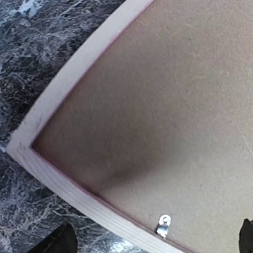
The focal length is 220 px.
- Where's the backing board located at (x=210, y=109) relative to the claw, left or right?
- Right.
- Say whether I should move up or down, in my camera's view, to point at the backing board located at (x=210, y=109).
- Up.
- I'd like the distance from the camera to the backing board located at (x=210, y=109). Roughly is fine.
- 0.17 m.
